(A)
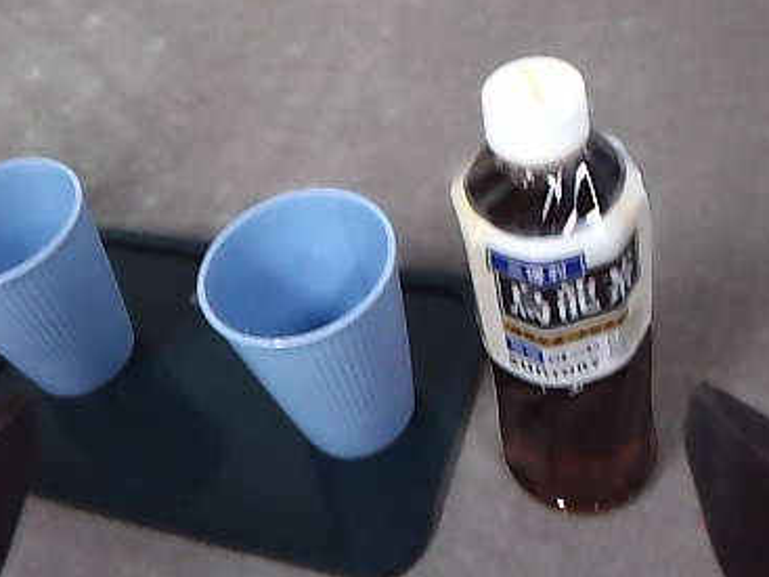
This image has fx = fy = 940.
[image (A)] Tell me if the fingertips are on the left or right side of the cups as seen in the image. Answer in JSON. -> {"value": "right"}
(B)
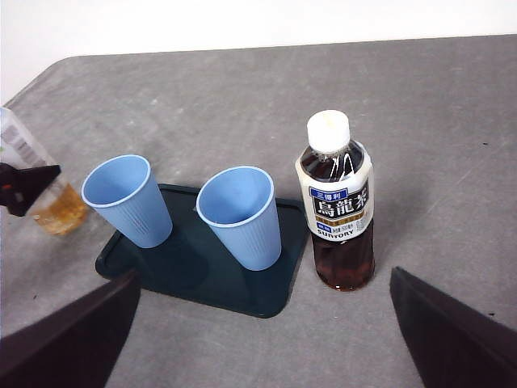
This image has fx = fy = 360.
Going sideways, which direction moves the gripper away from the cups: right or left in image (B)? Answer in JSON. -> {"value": "right"}
